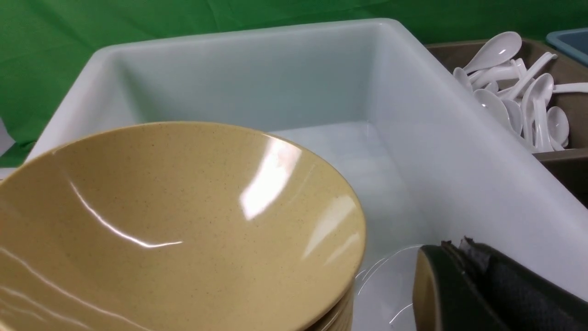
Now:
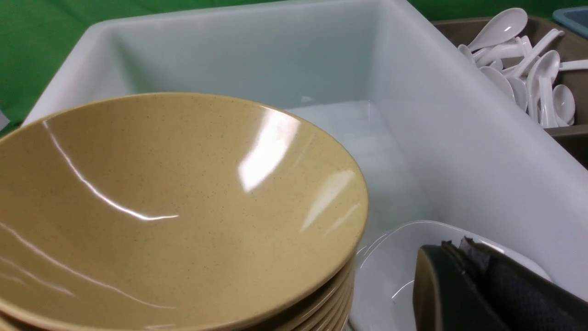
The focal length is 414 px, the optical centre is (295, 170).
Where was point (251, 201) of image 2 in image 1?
[252, 226]
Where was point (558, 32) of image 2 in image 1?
[552, 55]
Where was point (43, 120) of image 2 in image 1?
[53, 151]
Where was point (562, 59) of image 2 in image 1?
[556, 82]
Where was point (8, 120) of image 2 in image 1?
[14, 141]
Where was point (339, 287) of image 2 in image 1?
[338, 315]
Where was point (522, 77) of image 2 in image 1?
[517, 99]
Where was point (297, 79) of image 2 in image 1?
[297, 101]
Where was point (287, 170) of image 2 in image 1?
[288, 197]
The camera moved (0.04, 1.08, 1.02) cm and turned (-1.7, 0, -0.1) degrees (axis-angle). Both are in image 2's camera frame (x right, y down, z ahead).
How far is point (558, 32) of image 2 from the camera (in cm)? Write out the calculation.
Same point in image 1: (552, 55)
Lens distortion: small
With the camera's turn undone = (552, 55) rotated by (1.7, 0, 0.1) degrees = (554, 42)
Parallax in y = 42 - 32 = 10 px
Pixels from centre = 42 - 170 = -128 px
Depth = (focal length * move down - pixels from centre * move ahead) / parallax = (414 * 1.08 - (-128) * 1.02) / 10 = (447.12 - (-130.56)) / 10 = 577.68 / 10 = 57.8 cm
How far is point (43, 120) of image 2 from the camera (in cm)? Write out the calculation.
Same point in image 1: (53, 151)
Lens distortion: small
With the camera's turn undone = (53, 151) rotated by (1.7, 0, 0.1) degrees = (53, 138)
Parallax in y = 138 - 120 = 18 px
Pixels from centre = 138 - 170 = -32 px
Depth = (focal length * move down - pixels from centre * move ahead) / parallax = (414 * 1.08 - (-32) * 1.02) / 18 = (447.12 - (-32.64)) / 18 = 479.76 / 18 = 26.7 cm
